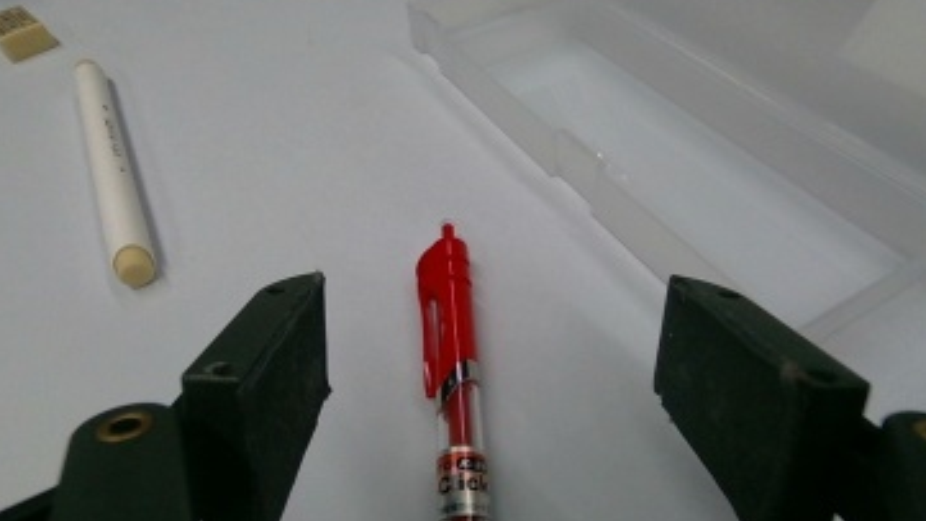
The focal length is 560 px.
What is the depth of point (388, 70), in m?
0.25
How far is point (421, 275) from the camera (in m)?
0.17
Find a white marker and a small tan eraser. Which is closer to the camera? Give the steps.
White marker: at (126, 237), depth ≈ 17.8 cm
Small tan eraser: at (16, 32), depth ≈ 27.7 cm
Comparison: 17.8 < 27.7
Answer: white marker
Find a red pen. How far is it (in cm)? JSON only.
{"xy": [452, 373], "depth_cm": 14.2}
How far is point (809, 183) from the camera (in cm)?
19.2
